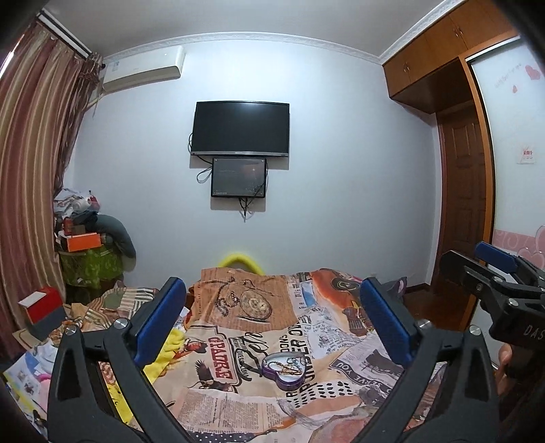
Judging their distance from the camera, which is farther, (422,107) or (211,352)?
(422,107)

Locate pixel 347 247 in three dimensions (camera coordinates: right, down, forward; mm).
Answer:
(637, 243, 1720)

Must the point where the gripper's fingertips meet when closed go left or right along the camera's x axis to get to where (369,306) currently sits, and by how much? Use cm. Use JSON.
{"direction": "right", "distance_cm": 5.5}

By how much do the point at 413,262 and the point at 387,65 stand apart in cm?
211.2

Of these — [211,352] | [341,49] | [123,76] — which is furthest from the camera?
[341,49]

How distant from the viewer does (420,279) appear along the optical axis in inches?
74.78

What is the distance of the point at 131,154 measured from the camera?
4.631 ft

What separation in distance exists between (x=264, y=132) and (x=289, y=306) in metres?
1.21

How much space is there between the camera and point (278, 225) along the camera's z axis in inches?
63.94

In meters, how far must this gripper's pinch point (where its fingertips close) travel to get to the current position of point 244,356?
0.42

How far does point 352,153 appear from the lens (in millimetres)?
1638

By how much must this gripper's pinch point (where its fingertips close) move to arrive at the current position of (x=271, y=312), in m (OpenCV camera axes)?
(-0.005, 0.319, 0.609)

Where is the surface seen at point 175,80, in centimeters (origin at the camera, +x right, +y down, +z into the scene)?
(-85.8, -121.3, 138.8)

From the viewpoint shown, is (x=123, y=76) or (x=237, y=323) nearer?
(x=237, y=323)

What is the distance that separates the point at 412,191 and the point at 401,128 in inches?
25.56

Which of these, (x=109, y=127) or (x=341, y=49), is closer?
(x=109, y=127)

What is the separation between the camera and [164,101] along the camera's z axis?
4.596ft

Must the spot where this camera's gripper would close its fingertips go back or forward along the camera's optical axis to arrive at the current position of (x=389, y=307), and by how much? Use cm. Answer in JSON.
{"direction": "back", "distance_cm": 4.5}

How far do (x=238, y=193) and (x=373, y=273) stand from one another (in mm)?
1425

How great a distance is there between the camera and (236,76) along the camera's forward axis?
145.3cm

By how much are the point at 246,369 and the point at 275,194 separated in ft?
4.34

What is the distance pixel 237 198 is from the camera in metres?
1.56

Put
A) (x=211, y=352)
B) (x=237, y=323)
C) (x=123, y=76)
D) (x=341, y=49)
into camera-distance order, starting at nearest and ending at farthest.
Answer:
(x=211, y=352) → (x=237, y=323) → (x=123, y=76) → (x=341, y=49)

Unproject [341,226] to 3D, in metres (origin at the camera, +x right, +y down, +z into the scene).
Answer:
(0.572, 0.056, 1.690)

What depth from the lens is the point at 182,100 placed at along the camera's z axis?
4.667 ft

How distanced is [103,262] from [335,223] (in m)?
1.88

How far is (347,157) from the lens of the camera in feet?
5.37
